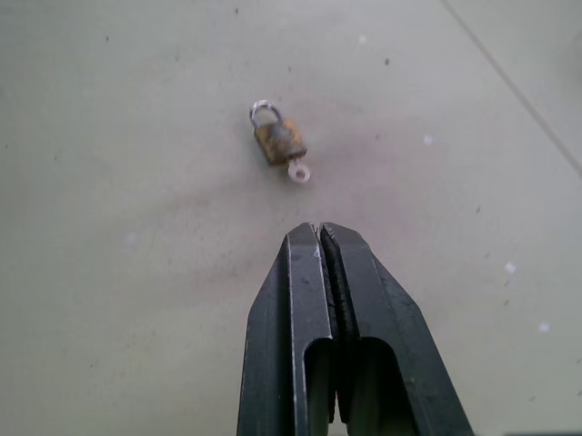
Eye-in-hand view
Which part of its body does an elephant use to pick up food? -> Its trunk
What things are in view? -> A dark gripper, a small padlock and a key are in view on a pale speckled surface.
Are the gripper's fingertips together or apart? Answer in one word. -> Together
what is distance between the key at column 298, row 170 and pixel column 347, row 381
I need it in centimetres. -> ~16.2 centimetres
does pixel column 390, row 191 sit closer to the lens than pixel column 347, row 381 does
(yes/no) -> No
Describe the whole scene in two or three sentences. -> A dark gripper reaches in from the bottom of the picture over a pale, speckled surface. Ahead of its tips lies a small, worn brass-coloured padlock with a key in it. A thin line crosses the surface at the upper right.
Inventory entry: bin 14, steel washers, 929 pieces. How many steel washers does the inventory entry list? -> 929 pieces
